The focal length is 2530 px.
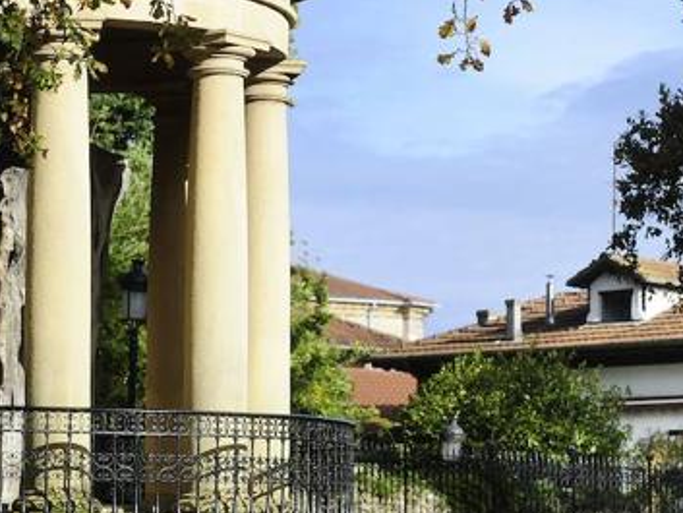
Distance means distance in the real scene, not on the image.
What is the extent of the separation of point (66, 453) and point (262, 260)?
13.5 ft

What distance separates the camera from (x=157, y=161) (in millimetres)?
29856

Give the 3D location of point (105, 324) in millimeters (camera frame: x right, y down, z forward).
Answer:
(-4107, 1178, 44038)

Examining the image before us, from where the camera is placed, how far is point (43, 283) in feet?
83.0

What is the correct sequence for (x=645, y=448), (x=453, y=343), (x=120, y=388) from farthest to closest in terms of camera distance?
(x=453, y=343) > (x=645, y=448) > (x=120, y=388)

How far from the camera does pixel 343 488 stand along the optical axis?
26.2 metres

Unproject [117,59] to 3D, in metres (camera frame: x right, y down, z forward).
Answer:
(-2.54, -2.24, 28.68)

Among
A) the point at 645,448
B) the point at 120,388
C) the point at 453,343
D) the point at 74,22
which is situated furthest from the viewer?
the point at 453,343

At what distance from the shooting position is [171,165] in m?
29.7

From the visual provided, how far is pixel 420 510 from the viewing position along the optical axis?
125 feet

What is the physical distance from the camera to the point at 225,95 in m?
26.2

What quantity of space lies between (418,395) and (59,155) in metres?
33.9

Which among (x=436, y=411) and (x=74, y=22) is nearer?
(x=74, y=22)

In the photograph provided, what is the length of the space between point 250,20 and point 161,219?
4.24m

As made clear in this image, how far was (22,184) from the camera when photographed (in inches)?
1039

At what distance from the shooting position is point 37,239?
2536 cm

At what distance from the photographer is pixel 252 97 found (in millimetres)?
27775

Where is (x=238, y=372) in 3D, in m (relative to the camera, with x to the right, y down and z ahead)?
(-1.05, 1.19, 26.04)

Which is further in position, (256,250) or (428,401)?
(428,401)

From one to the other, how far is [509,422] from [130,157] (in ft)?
35.1

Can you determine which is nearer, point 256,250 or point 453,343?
point 256,250

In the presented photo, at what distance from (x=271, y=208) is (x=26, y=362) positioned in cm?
363

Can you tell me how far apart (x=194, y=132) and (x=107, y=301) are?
58.0 ft
